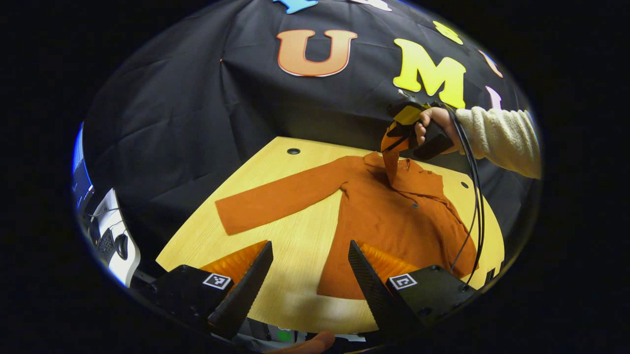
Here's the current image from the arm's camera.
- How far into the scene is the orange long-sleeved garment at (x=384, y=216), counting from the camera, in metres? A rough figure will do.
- 0.35 m.
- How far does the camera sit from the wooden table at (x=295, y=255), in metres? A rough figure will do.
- 0.27 m.
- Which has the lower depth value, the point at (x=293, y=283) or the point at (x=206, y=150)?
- The point at (x=293, y=283).
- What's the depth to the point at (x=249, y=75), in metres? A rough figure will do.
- 0.49 m.
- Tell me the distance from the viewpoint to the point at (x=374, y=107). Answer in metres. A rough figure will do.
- 0.51 m.
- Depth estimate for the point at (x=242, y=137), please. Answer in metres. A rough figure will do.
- 0.71 m.
